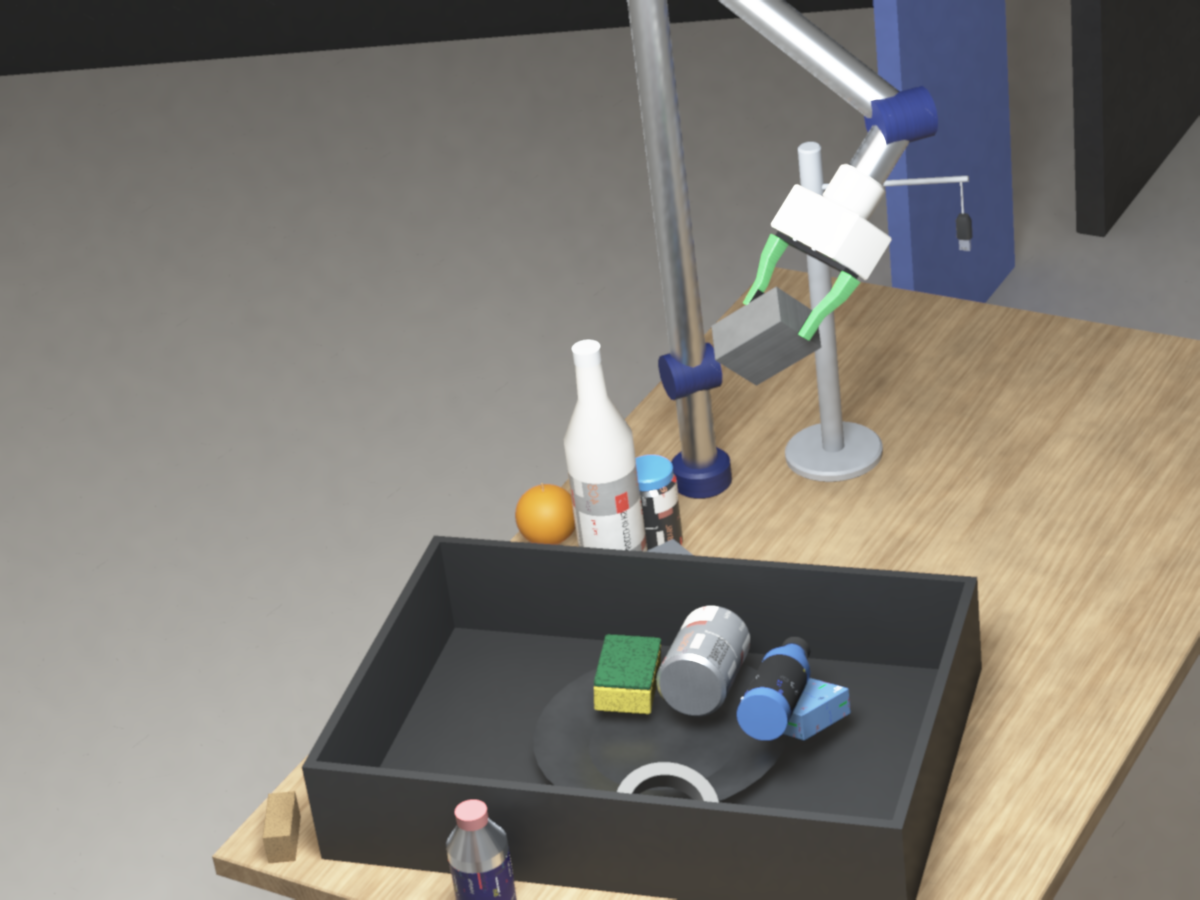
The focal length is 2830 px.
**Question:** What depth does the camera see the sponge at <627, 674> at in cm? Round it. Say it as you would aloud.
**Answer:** Two hundred ninety-five centimetres.

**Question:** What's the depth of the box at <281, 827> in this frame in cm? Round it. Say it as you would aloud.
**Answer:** Two hundred eighty-five centimetres.

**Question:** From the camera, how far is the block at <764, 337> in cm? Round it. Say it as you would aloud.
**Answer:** Two hundred eighty-eight centimetres.

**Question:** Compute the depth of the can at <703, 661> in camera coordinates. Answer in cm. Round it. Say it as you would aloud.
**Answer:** Two hundred eighty-nine centimetres.

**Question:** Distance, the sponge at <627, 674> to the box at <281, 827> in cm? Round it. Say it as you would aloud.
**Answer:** Thirty-nine centimetres.

